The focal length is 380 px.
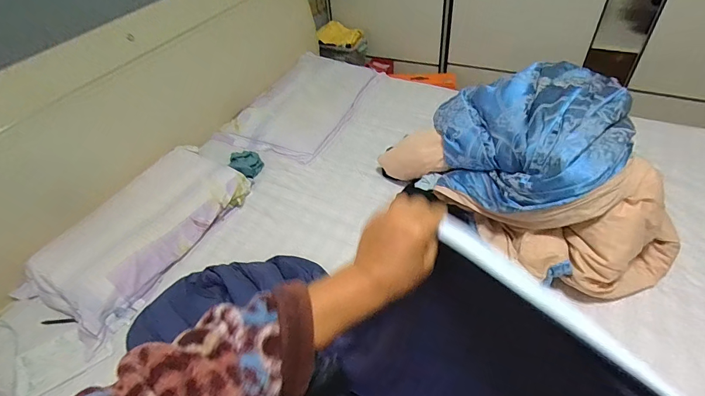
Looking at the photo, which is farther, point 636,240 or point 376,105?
point 376,105

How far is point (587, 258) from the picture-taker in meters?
0.96

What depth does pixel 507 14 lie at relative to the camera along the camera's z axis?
6.996 ft

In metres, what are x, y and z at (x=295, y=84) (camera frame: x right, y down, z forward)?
(-0.277, -0.552, 1.836)

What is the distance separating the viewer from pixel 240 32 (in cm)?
176.4

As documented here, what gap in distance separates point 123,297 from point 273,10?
4.847 ft

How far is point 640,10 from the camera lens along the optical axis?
211.0 centimetres

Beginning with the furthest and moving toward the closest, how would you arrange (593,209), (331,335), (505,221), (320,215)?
(320,215), (505,221), (593,209), (331,335)

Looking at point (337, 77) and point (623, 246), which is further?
point (337, 77)

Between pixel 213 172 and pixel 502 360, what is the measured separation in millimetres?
1157

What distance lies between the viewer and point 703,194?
48.39 inches

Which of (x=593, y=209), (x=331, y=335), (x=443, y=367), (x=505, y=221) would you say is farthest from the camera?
(x=505, y=221)

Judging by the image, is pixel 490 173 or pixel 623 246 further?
pixel 490 173

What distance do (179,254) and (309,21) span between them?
4.999 ft

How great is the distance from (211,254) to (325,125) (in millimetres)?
740

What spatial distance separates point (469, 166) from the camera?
3.669 feet

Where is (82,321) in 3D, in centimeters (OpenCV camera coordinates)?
(-80.1, 36.7, 112.0)

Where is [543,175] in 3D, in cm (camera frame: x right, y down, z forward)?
(48.6, -5.7, 96.0)

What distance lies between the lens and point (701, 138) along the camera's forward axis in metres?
1.45

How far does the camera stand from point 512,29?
2155mm

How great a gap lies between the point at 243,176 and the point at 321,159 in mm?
320

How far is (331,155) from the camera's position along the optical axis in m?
1.56

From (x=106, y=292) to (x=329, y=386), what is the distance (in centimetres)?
104.4
